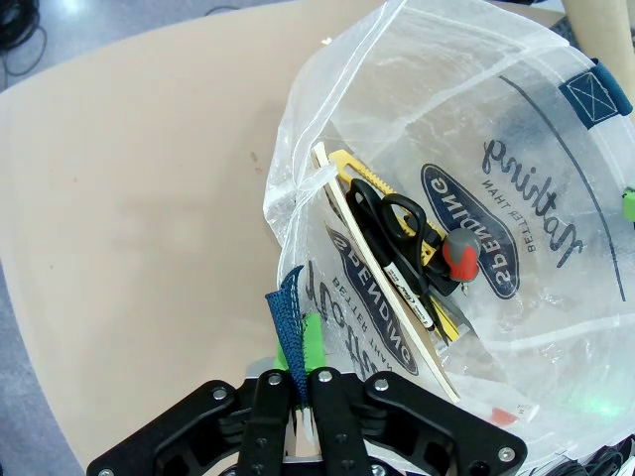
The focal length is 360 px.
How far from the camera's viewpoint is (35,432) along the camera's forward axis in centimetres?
105.7

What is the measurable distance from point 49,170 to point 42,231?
0.07 m

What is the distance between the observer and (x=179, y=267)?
0.34 metres

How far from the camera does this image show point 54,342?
0.32 metres

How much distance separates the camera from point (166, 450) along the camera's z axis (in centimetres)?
7.7

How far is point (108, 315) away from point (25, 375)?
1.28 meters

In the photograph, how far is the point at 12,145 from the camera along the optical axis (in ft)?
0.96

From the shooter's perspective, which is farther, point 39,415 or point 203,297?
point 39,415

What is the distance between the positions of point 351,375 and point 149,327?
0.29m

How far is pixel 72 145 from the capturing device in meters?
0.31

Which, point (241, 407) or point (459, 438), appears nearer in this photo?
point (459, 438)

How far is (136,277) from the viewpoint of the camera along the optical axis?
1.081 ft

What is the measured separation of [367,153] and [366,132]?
2.2cm

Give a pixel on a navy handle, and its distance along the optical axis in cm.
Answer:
(288, 326), 12.1 cm

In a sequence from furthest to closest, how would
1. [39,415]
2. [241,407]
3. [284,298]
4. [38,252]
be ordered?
[39,415] > [38,252] > [284,298] > [241,407]

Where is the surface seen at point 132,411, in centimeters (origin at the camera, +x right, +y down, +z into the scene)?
(-20.4, 18.6, 33.2)

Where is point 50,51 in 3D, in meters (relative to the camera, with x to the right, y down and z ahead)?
(-1.034, -0.744, 0.969)

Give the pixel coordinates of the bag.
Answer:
(516,148)

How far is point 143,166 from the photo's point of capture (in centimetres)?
32.5
